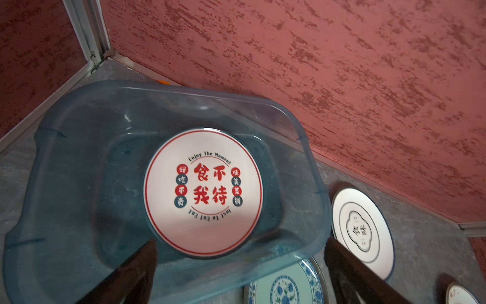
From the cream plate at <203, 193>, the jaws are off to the right as seen in the photo.
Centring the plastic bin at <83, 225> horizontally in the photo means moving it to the right.
